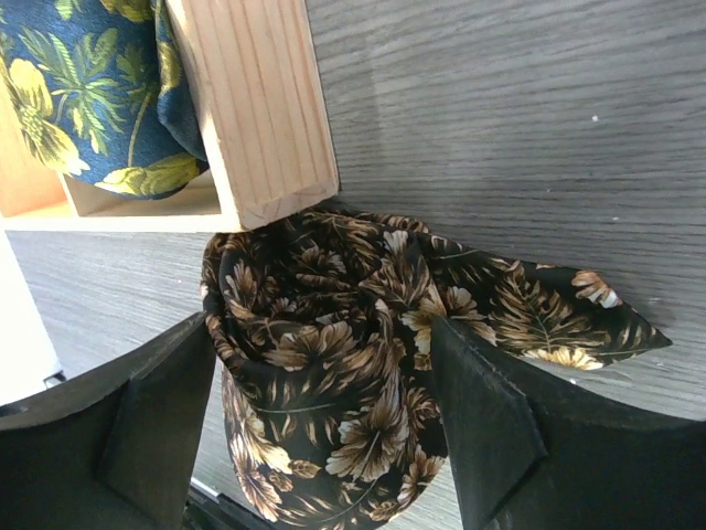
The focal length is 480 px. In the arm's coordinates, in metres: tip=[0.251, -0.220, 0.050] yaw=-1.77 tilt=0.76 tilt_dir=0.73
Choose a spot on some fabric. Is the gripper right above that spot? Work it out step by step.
Fabric: at (328, 286)
Spot straight below the gripper: (321, 325)
Gap right in the picture ≈ -0.008 m
Gap up in the picture ≈ 0.004 m
Picture right, in the arm's axes = (cos(yaw), sin(yaw)) = (cos(-1.77), sin(-1.77)) = (-0.198, -0.980)
Picture up, in the arm's axes = (-sin(yaw), cos(yaw)) = (0.980, -0.198)
Move = gap right × picture right + gap up × picture up = -0.008 × (-0.198, -0.980) + 0.004 × (0.980, -0.198) = (0.006, 0.007) m
Target = tip + move = (0.251, -0.220) + (0.006, 0.007) = (0.257, -0.213) m
Length of the move = √(0.006² + 0.007²) = 0.009 m
Lined up (within 0.02 m)? 0.009 < 0.02, so yes
